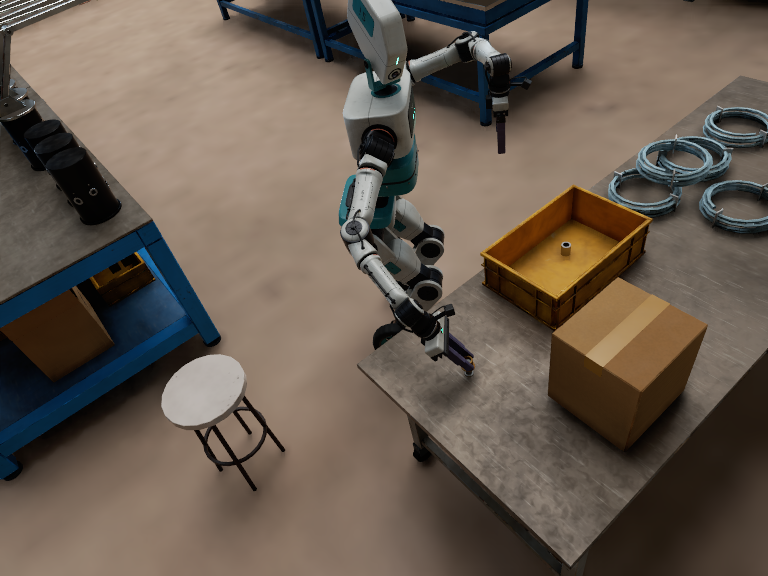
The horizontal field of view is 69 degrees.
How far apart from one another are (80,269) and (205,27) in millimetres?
4980

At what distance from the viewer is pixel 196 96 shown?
4986 mm

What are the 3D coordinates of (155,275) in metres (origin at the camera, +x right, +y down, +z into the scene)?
(-1.214, -0.066, 2.984)

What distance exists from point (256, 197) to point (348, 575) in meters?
2.474

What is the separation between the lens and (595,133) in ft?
11.714

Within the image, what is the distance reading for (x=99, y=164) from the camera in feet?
8.857

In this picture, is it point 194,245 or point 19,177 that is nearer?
point 19,177

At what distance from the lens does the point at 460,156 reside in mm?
3642

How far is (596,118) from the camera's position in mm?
3688

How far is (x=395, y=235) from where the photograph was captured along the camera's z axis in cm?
222.6

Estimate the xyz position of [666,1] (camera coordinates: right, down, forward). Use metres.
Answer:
(2.386, -2.420, 4.744)

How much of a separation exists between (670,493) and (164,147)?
4091 millimetres

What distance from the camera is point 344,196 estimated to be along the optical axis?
7.194 ft

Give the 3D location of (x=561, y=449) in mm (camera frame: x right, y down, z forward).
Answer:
(454, 413, 1435)

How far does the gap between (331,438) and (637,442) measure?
1291 mm

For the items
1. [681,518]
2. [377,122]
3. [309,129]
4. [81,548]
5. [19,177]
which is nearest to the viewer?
[377,122]

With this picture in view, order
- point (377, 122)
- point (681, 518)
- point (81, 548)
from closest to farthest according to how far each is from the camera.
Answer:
1. point (377, 122)
2. point (681, 518)
3. point (81, 548)

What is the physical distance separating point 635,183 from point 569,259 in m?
0.493

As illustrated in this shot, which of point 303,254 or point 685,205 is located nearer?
point 685,205

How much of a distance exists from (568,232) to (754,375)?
101.4 centimetres

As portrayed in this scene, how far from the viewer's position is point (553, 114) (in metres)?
3.808

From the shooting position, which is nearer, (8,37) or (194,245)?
(8,37)

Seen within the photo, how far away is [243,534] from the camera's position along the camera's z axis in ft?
6.966
